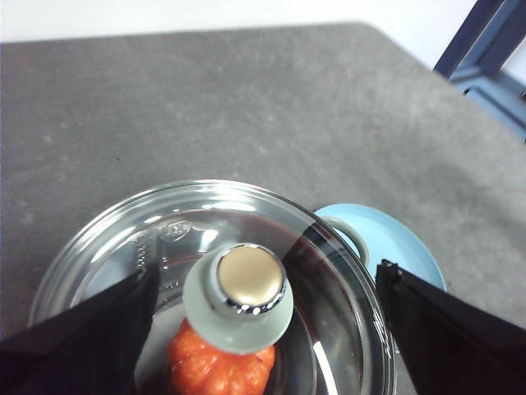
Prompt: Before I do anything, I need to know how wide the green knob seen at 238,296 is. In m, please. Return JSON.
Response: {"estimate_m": 0.064}

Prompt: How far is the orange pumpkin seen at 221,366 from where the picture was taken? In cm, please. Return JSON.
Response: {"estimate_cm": 24.9}

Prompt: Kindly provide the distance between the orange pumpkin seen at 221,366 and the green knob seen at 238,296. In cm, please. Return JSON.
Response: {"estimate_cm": 7.1}

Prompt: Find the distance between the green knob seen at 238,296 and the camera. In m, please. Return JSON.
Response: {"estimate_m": 0.209}

